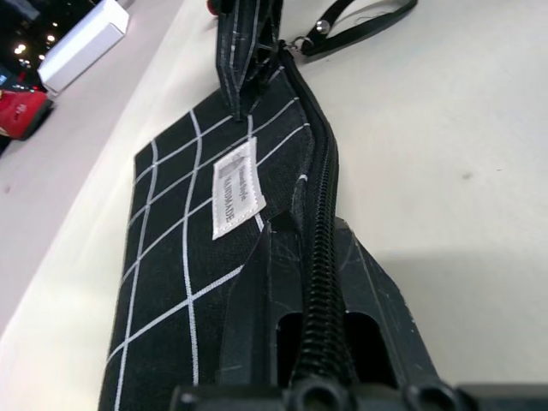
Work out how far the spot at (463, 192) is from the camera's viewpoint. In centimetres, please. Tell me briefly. I'd say 11.5 centimeters.
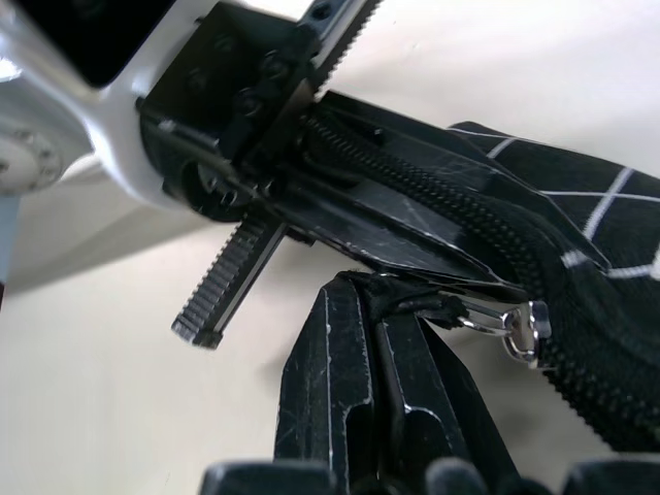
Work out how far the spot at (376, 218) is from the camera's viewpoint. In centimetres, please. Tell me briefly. I'd say 8.6 centimeters.
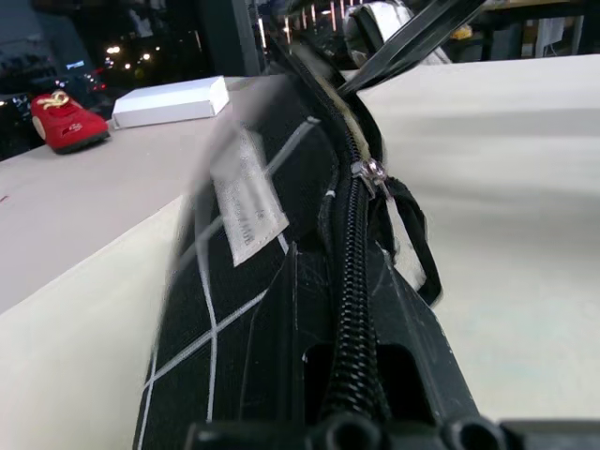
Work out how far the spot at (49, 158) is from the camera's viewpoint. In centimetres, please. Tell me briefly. I'd say 52.6 centimeters.
